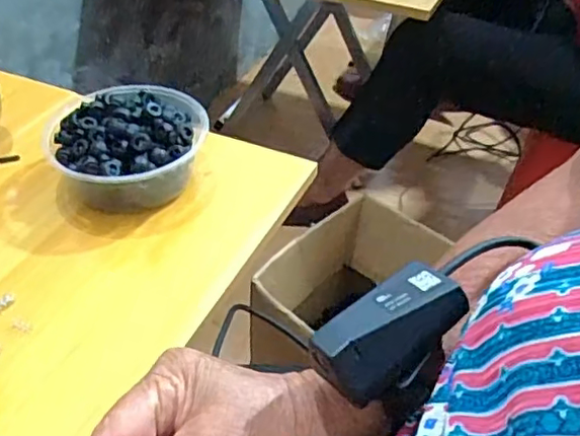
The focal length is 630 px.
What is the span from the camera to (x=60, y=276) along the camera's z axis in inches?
19.31

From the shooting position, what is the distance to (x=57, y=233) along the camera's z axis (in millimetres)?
526

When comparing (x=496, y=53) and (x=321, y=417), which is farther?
(x=496, y=53)

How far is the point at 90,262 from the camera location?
504mm

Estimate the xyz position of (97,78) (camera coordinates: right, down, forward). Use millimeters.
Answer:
(-364, -264, 1168)

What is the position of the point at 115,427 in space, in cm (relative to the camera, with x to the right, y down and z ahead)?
(-7.6, 9.1, 26.9)

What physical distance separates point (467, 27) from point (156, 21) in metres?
0.631

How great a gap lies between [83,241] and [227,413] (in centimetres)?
29.6

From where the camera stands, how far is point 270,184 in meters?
0.584

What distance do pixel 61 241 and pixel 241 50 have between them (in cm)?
121.1

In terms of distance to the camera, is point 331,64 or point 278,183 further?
point 331,64

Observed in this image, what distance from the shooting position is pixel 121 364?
17.24 inches

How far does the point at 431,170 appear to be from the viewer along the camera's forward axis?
4.704 feet

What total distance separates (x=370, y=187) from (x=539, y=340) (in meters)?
1.188

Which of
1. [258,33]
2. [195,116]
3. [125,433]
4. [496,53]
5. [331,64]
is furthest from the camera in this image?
[331,64]

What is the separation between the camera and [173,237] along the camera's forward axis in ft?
1.726

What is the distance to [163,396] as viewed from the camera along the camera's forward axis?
27.6cm

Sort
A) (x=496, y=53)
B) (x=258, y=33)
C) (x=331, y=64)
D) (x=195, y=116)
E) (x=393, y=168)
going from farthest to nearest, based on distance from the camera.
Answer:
(x=331, y=64) → (x=258, y=33) → (x=393, y=168) → (x=496, y=53) → (x=195, y=116)

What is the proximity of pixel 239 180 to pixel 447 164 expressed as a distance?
0.966 meters

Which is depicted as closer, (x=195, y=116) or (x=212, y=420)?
(x=212, y=420)

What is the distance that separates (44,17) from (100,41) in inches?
6.71

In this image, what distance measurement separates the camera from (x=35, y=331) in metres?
0.451

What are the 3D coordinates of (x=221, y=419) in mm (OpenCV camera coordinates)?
(-30, 87, 269)
